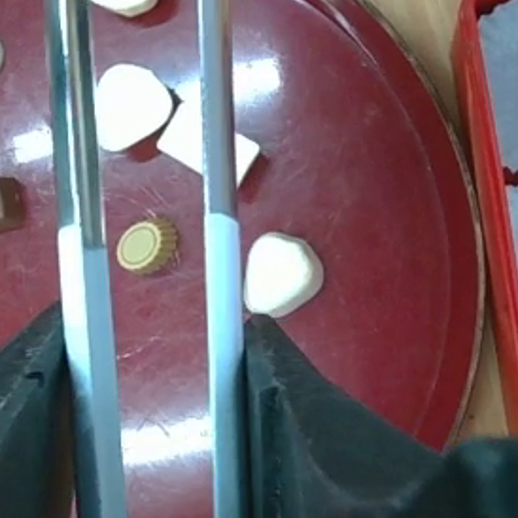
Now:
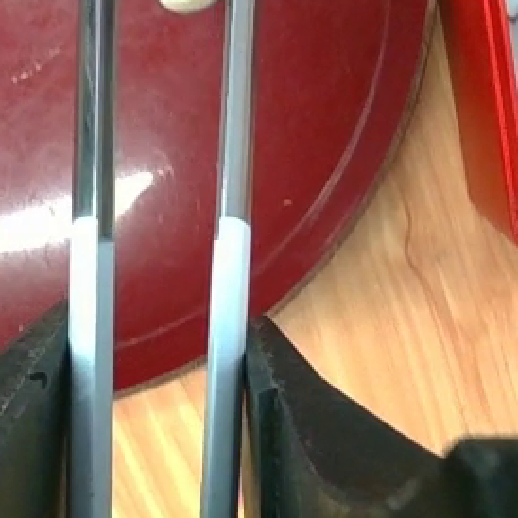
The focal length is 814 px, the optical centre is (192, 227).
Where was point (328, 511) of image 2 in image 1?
on the gripper
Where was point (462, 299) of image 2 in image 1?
out of view
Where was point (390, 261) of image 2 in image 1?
out of view
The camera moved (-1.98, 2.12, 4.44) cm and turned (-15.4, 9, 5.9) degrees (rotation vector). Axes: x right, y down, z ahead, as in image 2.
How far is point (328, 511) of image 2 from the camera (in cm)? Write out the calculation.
Match in image 1: it moves with the camera, so can't triangulate
Depth by eye ≈ 6.0 cm
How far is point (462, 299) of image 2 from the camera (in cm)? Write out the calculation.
Match in image 1: out of view, so can't triangulate
Depth by eye ≈ 29.8 cm
